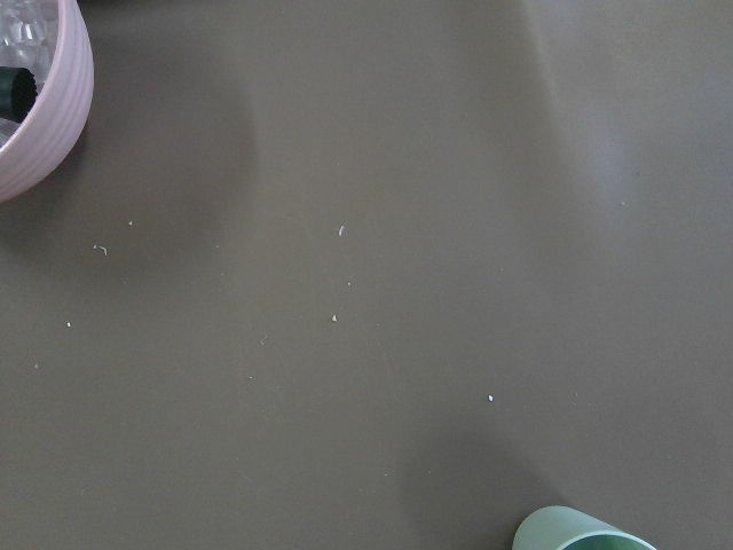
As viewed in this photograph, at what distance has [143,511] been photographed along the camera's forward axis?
1.138 feet

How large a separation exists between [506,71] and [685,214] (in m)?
0.157

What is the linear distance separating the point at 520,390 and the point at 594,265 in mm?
98

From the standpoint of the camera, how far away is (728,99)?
0.370 meters

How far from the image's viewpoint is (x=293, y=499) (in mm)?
344

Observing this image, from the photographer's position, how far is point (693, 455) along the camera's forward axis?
33.8cm

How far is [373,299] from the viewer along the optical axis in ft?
1.182

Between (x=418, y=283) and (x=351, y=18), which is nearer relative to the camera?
(x=418, y=283)

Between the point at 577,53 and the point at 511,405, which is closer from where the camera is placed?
the point at 511,405

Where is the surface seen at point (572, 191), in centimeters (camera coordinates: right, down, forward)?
(14.0, -5.9, 36.5)

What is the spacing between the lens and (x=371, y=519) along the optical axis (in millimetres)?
341

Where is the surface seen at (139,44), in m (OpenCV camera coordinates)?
(-0.169, -0.173, 0.393)

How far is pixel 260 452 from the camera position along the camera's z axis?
0.349 meters

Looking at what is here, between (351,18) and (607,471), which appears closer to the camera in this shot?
(607,471)

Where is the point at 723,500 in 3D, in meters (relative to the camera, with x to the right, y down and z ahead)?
(0.225, 0.140, 0.334)

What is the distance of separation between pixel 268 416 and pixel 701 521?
283 millimetres

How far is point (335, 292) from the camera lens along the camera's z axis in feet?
1.187

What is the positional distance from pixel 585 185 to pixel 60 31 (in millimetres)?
336

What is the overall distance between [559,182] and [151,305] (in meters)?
0.292

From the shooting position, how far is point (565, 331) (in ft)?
1.156

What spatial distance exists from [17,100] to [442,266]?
0.930 feet
